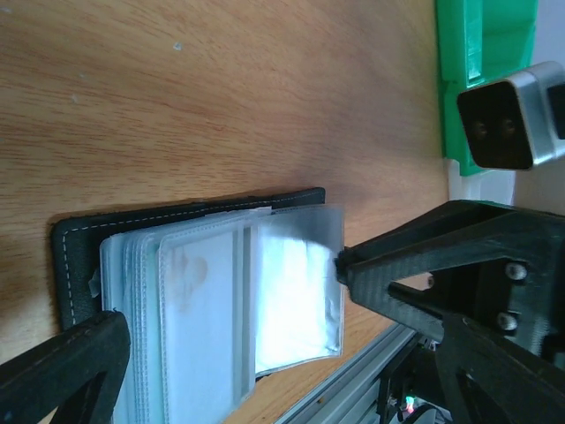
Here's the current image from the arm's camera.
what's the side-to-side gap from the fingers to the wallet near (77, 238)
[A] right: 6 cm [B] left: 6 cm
B
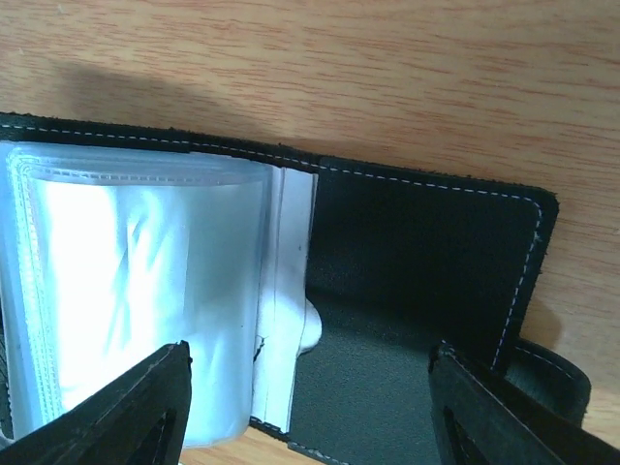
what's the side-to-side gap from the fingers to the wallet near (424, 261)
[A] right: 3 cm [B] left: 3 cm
A
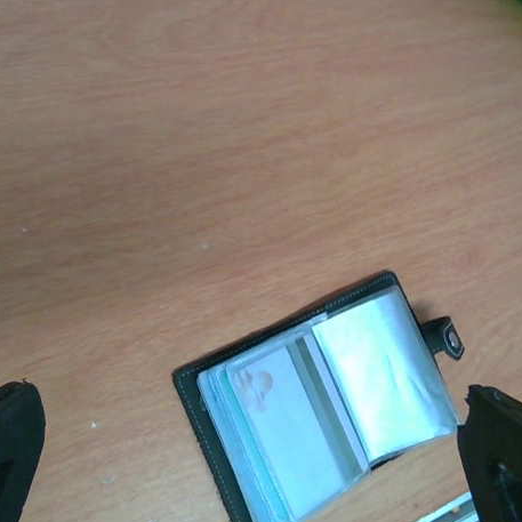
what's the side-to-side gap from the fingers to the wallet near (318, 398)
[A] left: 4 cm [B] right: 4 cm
B
